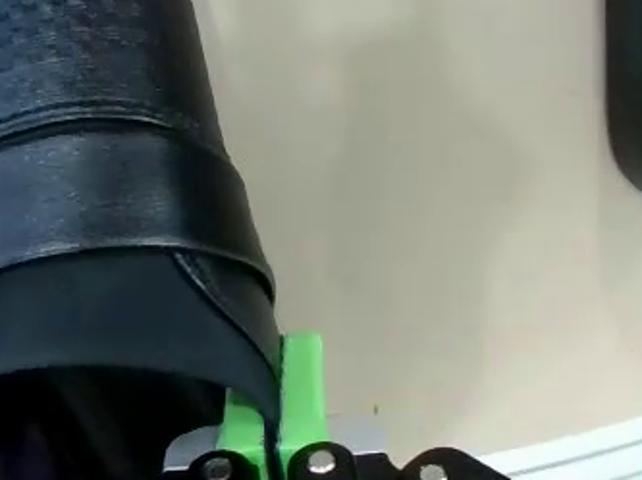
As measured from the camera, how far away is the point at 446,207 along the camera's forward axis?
21.4 cm

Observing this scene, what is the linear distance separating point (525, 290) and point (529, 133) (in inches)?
2.09

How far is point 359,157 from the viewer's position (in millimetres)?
204

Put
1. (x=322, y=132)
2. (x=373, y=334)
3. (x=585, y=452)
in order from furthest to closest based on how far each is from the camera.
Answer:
(x=585, y=452)
(x=373, y=334)
(x=322, y=132)

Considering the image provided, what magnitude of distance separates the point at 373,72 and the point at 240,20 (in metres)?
0.041

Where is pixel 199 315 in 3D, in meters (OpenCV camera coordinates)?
(-0.020, 0.013, 0.114)

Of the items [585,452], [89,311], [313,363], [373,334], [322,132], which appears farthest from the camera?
[585,452]

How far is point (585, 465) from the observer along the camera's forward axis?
17.58 inches

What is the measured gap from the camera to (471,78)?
20.1 cm

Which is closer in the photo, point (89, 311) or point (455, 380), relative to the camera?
point (89, 311)

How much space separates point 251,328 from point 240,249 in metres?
0.014

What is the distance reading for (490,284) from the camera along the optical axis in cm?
22.6

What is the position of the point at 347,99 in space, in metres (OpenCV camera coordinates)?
(0.008, -0.040, 0.198)

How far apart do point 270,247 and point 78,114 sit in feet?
0.335

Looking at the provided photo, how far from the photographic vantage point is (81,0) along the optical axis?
0.390ft

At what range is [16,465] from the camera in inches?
4.80

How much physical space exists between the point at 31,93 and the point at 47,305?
3.8 centimetres

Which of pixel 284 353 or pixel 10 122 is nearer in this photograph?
pixel 10 122

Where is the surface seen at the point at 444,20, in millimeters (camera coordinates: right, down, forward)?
(36, -63, 194)

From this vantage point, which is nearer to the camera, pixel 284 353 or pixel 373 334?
pixel 284 353

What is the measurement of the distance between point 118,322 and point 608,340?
0.640ft

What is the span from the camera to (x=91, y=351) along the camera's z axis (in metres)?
0.105

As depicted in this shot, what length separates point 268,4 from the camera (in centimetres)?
18.5
